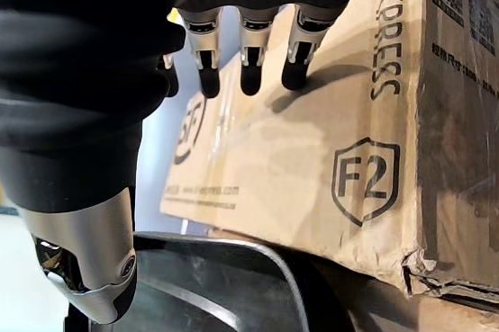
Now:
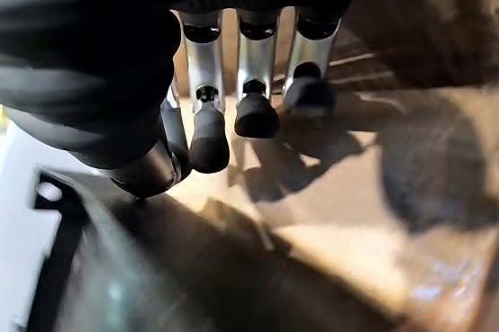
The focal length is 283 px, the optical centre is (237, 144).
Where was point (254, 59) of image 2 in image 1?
moved
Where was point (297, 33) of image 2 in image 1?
on the gripper
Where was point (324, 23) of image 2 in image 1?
on the gripper
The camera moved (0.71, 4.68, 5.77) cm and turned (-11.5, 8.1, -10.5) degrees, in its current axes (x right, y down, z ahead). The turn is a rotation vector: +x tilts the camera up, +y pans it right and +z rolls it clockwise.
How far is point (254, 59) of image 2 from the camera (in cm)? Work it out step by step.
Same point in image 1: it moved, so can't triangulate
Depth ≈ 14.3 cm
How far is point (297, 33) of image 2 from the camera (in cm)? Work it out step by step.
Same point in image 1: it moves with the camera, so can't triangulate
Depth ≈ 12.8 cm
